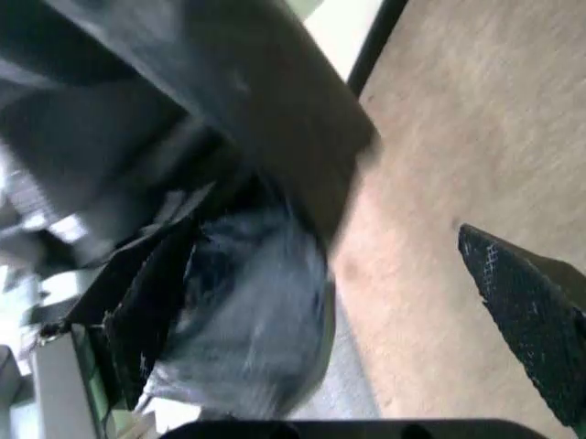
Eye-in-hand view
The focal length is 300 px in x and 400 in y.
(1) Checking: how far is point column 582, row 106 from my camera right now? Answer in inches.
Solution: 13.9
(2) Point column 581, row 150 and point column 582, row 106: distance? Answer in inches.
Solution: 1.5
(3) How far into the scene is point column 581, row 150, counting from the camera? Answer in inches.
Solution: 14.0
